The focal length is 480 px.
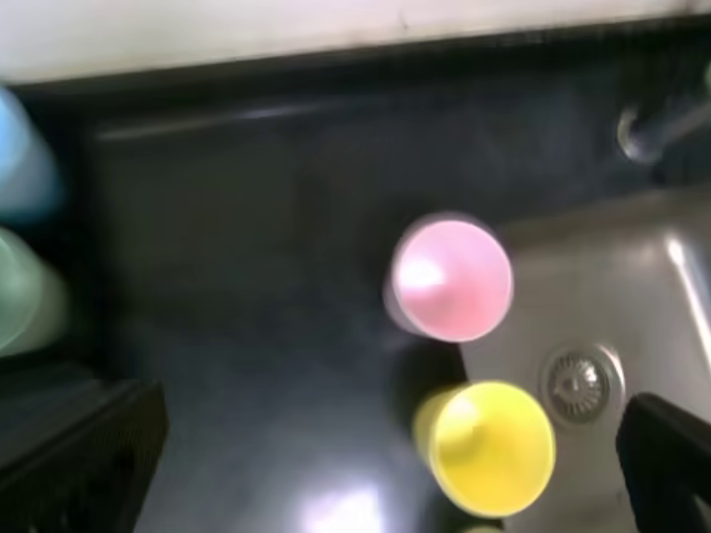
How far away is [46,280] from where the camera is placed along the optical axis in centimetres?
29.1

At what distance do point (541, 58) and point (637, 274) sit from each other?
0.211 meters

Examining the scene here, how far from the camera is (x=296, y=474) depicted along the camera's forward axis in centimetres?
33.2

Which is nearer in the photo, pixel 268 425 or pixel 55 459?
pixel 55 459

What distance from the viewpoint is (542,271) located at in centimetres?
40.4

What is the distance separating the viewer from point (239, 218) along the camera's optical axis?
364 millimetres

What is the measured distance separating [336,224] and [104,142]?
18.1 centimetres

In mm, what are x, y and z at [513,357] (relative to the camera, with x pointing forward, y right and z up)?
(382, 127, -73)

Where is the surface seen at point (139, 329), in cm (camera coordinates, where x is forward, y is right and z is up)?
(33.3, -14.8, -4.3)

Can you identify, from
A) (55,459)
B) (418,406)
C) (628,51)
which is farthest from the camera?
(628,51)

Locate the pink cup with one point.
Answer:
(452, 279)

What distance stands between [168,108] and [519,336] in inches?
12.74

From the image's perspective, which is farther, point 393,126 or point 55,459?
point 393,126

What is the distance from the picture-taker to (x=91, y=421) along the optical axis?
79 millimetres

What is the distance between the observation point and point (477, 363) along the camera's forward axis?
0.376m

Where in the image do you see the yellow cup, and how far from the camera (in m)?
(492, 443), 0.325 m

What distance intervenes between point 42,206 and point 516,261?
1.158ft

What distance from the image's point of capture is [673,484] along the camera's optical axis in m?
0.081

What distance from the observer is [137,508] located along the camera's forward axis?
9.0 centimetres
